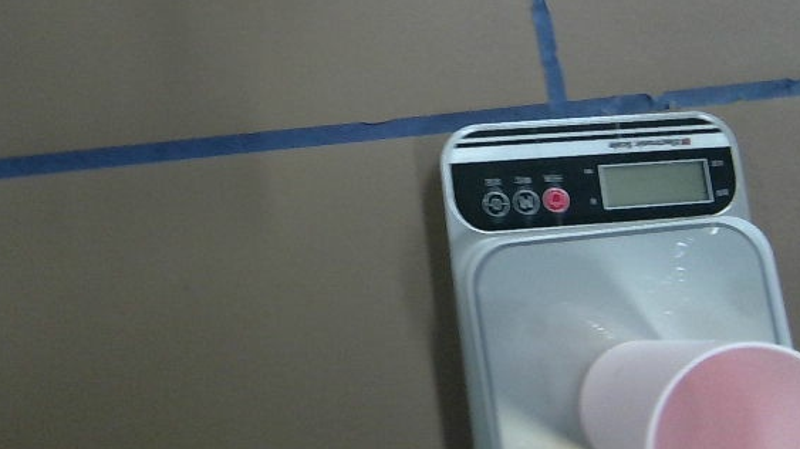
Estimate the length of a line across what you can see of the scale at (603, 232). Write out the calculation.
Physical size ≈ 14.8 cm
Opposite edges: (458, 310), (774, 271)
Size in pixels = √((774 - 458)² + (310 - 271)²) = 318 px
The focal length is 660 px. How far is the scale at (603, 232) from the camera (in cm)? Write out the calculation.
Depth = focal length · physical size / size in pixels = 660 · 14.8 / 318 = 30.7 cm
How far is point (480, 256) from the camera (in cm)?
29.8
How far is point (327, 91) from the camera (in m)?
0.340
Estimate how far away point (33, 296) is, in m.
0.317
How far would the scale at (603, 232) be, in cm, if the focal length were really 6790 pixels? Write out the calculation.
Depth = focal length · physical size / size in pixels = 6790 · 14.8 / 318 = 316.0 cm
